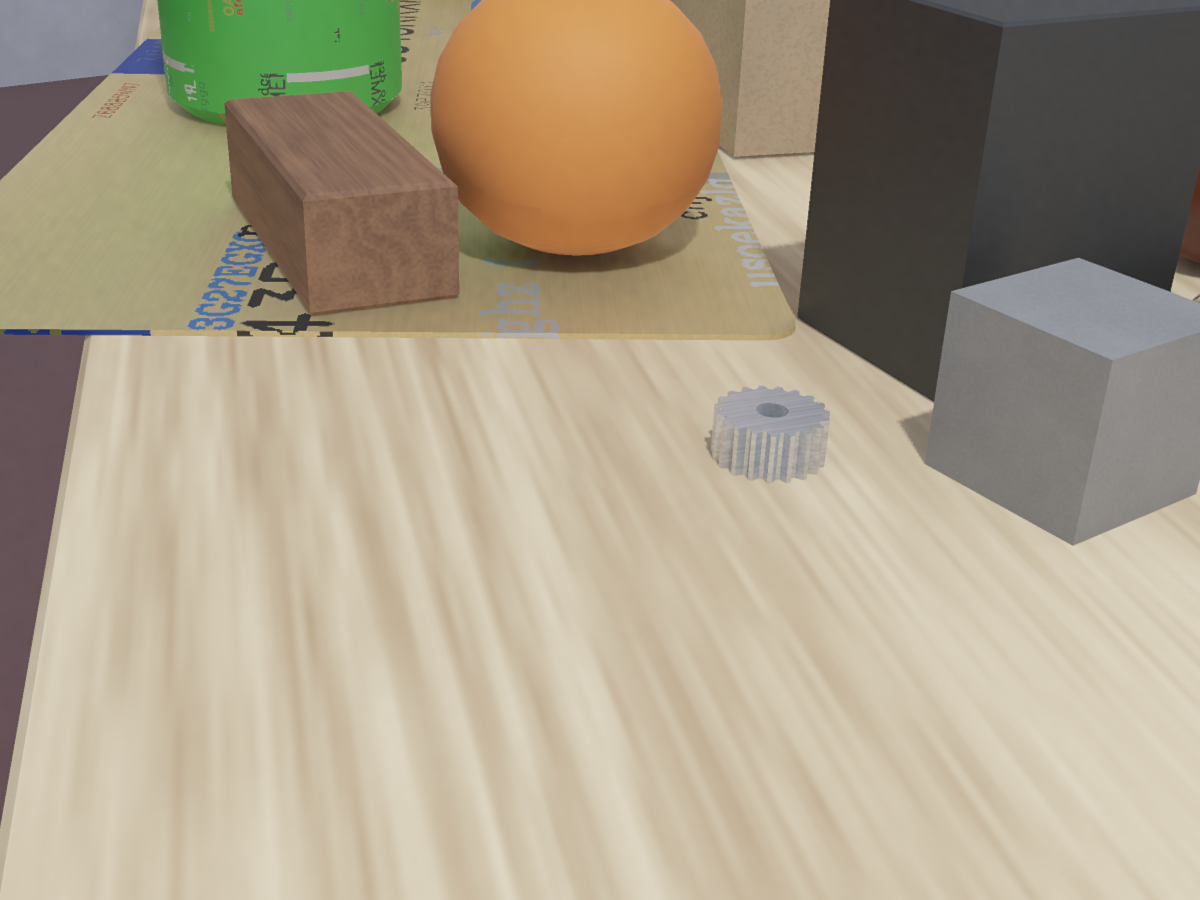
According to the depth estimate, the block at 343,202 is 35.6 centimeters from the camera.
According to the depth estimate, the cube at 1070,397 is 27.3 centimeters from the camera.
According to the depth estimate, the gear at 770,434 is 29.6 centimeters from the camera.
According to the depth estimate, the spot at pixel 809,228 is 36.7 centimeters from the camera.
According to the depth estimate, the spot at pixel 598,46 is 36.7 centimeters from the camera.
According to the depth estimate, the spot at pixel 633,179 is 37.6 centimeters from the camera.
